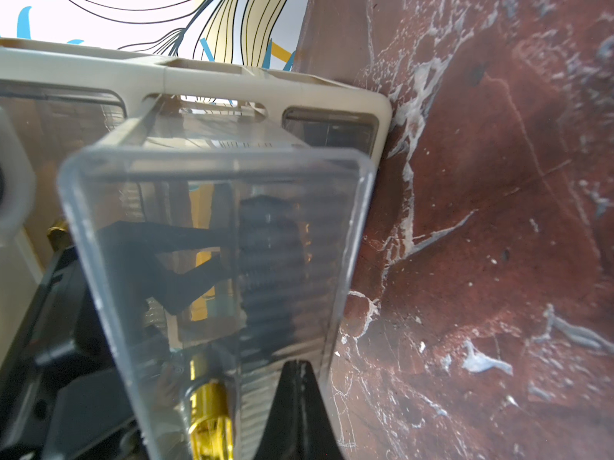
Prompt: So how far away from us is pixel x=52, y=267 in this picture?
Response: 4.8 inches.

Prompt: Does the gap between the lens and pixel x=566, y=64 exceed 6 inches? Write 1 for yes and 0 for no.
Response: 0

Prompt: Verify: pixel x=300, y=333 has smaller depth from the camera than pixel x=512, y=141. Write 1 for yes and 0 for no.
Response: 1

